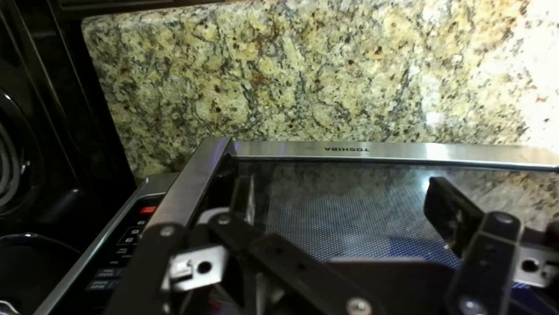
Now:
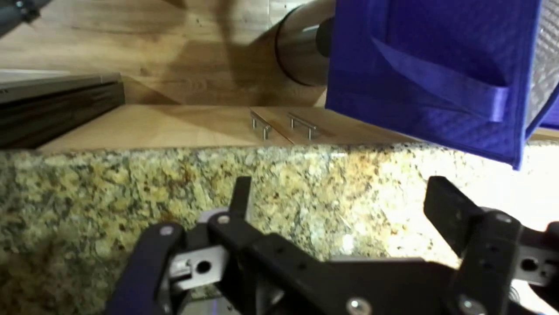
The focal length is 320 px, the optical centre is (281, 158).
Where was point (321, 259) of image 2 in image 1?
[434, 132]
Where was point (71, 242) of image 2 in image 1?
[175, 103]
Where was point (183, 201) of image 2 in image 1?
[273, 60]
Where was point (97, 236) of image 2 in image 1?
[196, 98]
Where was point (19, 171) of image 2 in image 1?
[123, 31]
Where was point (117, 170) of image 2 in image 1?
[206, 26]
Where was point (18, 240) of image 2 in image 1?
[133, 100]
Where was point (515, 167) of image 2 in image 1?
out of view
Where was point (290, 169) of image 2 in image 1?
[397, 14]
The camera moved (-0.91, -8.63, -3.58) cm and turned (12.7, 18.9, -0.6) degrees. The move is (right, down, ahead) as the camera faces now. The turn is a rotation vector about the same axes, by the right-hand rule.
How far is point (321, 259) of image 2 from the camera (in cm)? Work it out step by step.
In image 1: (434, 132)
Lens distortion: small
Without the rotation = (434, 132) rotated by (-12.7, -18.9, 0.6) degrees = (318, 204)
Parallax in y = 204 - 259 = -55 px
Pixels from centre = 204 - 158 = 46 px
Depth = (focal length * move down - pixels from centre * move ahead) / parallax = (320 * (-8.63) - 46 * (-3.58)) / (-55) = (-2761.6 - (-164.68)) / (-55) = -2596.92 / (-55) = 47.2 cm
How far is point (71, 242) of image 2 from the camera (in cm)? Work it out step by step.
In image 1: (175, 103)
Lens distortion: small
Without the rotation = (175, 103) rotated by (-12.7, -18.9, 0.6) degrees = (41, 170)
Parallax in y = 170 - 242 = -72 px
Pixels from centre = 170 - 158 = 12 px
Depth = (focal length * move down - pixels from centre * move ahead) / parallax = (320 * (-8.63) - 12 * (-3.58)) / (-72) = (-2761.6 - (-42.96)) / (-72) = -2718.64 / (-72) = 37.8 cm
